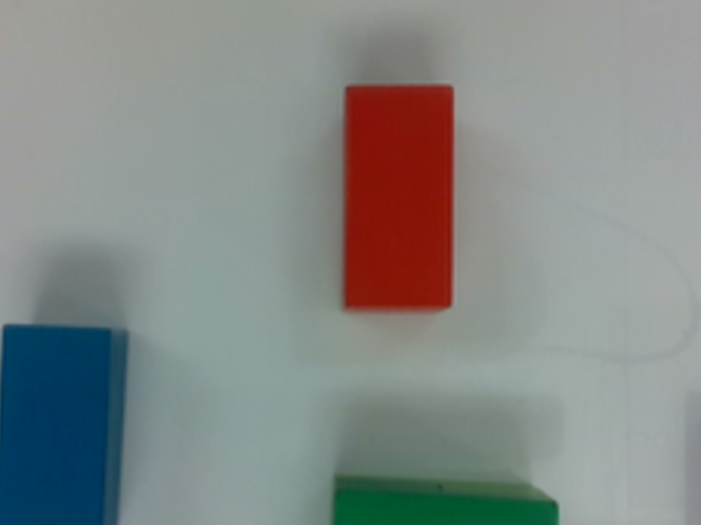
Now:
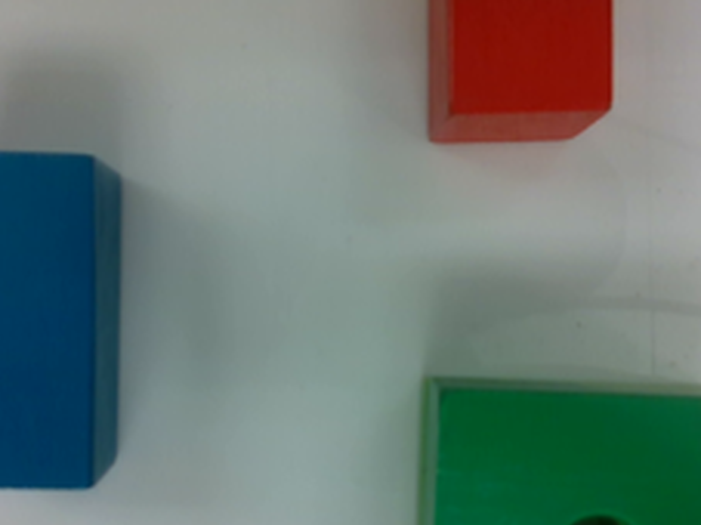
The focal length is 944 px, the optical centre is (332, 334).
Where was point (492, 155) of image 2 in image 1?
[383, 323]
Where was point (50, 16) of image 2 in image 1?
[84, 224]
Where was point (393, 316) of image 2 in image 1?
[313, 432]
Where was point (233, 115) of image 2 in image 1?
[206, 292]
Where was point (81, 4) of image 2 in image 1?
[105, 216]
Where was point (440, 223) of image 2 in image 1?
[347, 369]
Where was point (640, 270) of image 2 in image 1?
[484, 404]
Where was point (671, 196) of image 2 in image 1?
[506, 354]
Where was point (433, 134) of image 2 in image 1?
[341, 311]
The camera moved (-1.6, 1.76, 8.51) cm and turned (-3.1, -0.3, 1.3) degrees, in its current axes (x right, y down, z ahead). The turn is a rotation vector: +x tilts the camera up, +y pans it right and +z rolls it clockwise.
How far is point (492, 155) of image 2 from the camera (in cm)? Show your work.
Same point in image 1: (383, 323)
Lens distortion: small
Corrected for the turn = (383, 323) rotated by (3.1, 0.3, -1.3) degrees = (387, 271)
Parallax in y = 271 - 155 = 116 px
Pixels from centre = 271 - 334 = -63 px
Depth = (focal length · move down - pixels from centre · move ahead) / parallax = (944 · 1.76 - (-63) · 8.51) / 116 = (1661.44 - (-536.13)) / 116 = 2197.57 / 116 = 18.9 cm
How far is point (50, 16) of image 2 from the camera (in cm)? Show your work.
Same point in image 1: (84, 224)
Lens distortion: small
Corrected for the turn = (84, 224) rotated by (3.1, 0.3, -1.3) degrees = (84, 178)
Parallax in y = 178 - 16 = 162 px
Pixels from centre = 178 - 334 = -156 px
Depth = (focal length · move down - pixels from centre · move ahead) / parallax = (944 · 1.76 - (-156) · 8.51) / 162 = (1661.44 - (-1327.56)) / 162 = 2989 / 162 = 18.5 cm
